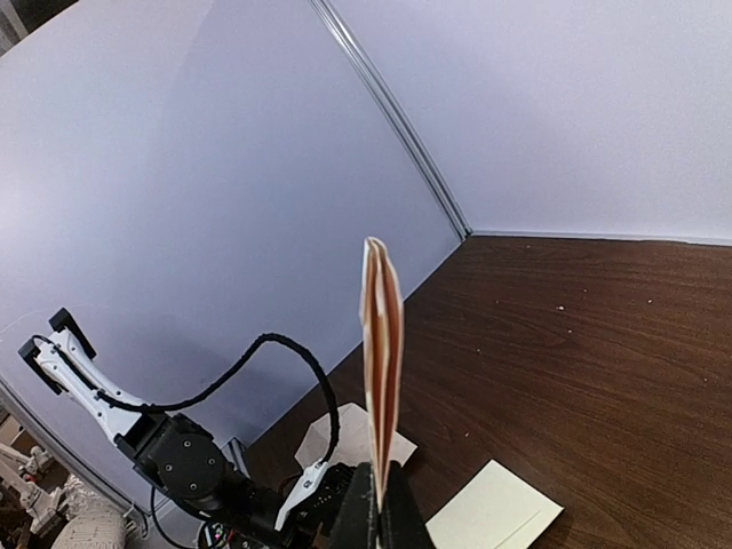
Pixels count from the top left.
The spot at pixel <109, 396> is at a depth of 33.7 centimeters.
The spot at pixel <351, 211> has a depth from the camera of 82.4 centimeters.
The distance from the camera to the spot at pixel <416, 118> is 82.1 centimeters.
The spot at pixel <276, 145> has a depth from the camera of 73.2 centimeters.
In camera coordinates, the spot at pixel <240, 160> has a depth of 69.9 centimeters.
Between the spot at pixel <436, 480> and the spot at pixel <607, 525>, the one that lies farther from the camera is the spot at pixel <436, 480>.
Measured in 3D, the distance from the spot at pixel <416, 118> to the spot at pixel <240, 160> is 39.6 centimeters.
